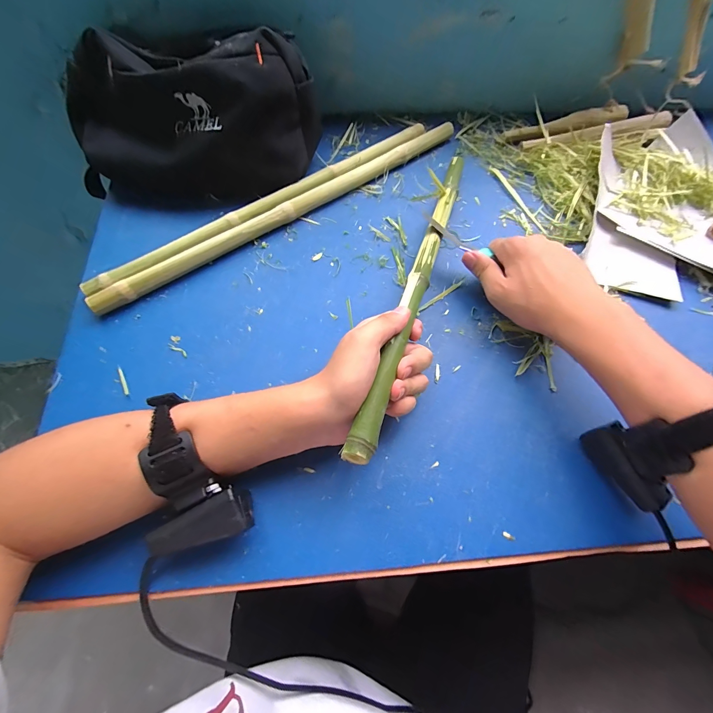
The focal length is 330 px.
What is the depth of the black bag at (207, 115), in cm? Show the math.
Edge pixels: (68, 117), (320, 117)
Actual size ≈ 29.7 cm
Apparent size = 320 - 68 = 252 px
Depth = focal length · actual size / apparent size = 330 · 29.7 / 252 = 38.9 cm
